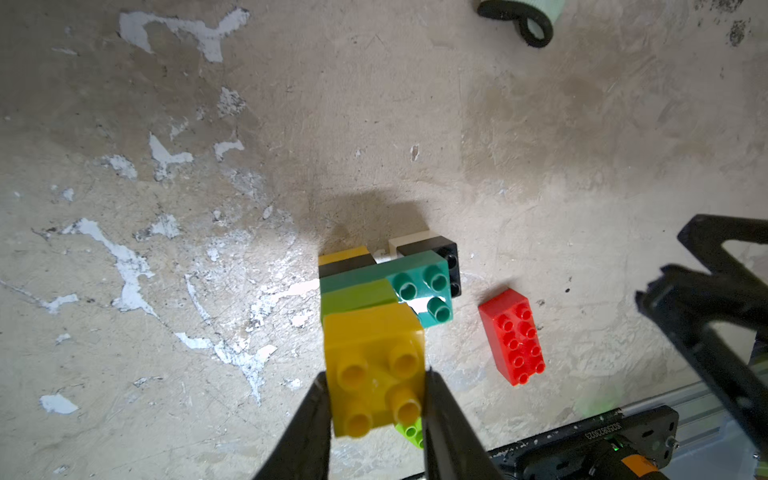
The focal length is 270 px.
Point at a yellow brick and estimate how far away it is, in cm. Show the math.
Position in the image: (374, 339)
Edges: (327, 376), (424, 363)
Size in pixels = √((424 − 327)² + (376 − 363)²) = 98 px
Actual size ≈ 3.0 cm
Distance = focal length × actual size / size in pixels = 270 × 3.0 / 98 = 8.3 cm
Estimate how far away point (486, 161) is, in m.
0.192
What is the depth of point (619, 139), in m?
0.217
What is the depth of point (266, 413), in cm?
18.9
